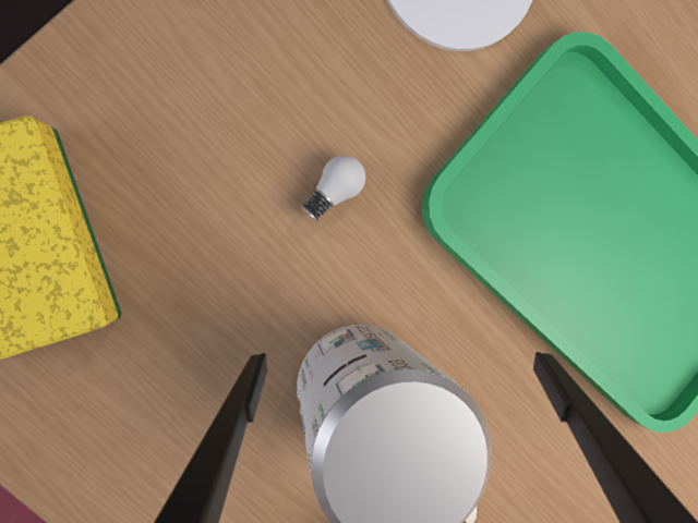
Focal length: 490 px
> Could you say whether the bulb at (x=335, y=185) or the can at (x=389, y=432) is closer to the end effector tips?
the can
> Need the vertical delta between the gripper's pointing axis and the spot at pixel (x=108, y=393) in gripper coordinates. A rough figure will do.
down by 10 cm
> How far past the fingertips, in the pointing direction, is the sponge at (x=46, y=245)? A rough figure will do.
11 cm
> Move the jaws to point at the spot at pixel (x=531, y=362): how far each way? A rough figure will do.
right by 10 cm / down by 11 cm
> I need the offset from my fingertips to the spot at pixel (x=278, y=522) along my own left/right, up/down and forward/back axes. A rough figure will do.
left by 6 cm / down by 19 cm / forward by 10 cm
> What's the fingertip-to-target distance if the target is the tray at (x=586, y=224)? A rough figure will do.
24 cm
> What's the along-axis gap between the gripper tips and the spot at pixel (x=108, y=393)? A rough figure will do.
11 cm
